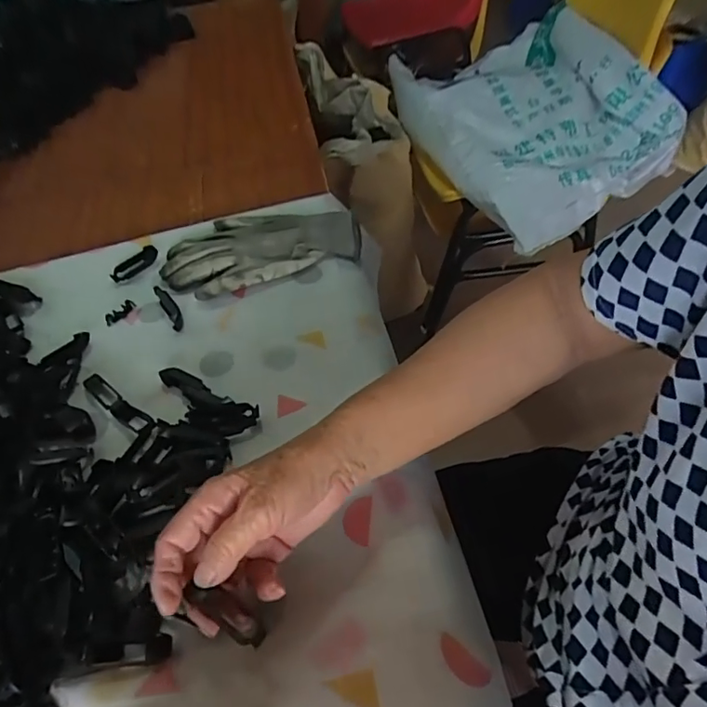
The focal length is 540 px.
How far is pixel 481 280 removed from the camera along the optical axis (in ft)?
3.610

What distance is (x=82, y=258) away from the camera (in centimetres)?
57.7

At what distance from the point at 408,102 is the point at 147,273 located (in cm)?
76.6

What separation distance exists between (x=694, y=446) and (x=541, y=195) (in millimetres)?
630

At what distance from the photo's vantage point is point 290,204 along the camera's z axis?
0.629m

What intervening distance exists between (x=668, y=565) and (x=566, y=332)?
15.9 centimetres

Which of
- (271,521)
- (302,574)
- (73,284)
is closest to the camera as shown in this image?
(271,521)

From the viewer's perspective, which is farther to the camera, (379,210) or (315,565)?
(379,210)

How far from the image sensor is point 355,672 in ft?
1.060

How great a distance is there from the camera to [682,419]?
0.321 m

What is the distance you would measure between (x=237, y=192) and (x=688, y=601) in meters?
0.686

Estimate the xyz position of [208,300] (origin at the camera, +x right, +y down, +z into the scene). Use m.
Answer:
(-0.148, -0.053, 0.536)

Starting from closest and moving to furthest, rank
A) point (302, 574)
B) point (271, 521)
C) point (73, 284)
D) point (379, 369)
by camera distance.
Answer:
point (271, 521), point (302, 574), point (379, 369), point (73, 284)

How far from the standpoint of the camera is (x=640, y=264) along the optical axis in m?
0.324

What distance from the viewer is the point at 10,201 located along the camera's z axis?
675 millimetres

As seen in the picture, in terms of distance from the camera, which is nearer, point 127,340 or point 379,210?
point 127,340

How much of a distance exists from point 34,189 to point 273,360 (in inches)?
18.13

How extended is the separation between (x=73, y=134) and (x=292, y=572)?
729 millimetres

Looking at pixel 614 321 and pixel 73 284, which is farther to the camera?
pixel 73 284

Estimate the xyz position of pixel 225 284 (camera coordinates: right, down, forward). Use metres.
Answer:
(-0.130, -0.068, 0.534)

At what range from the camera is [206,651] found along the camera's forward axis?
32.8cm

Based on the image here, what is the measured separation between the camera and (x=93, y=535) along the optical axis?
1.214ft

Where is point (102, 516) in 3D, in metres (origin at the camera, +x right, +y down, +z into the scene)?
(-0.184, 0.120, 0.377)
